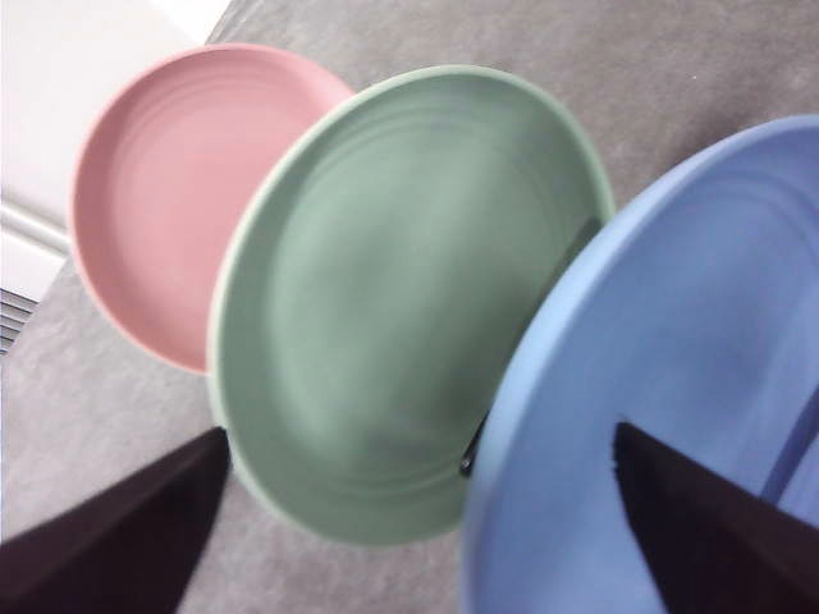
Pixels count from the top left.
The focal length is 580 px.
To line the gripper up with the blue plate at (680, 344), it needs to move 7.5 centimeters right.
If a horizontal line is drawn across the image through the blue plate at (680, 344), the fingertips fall below it.
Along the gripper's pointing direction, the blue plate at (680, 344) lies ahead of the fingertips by 4.9 centimeters.
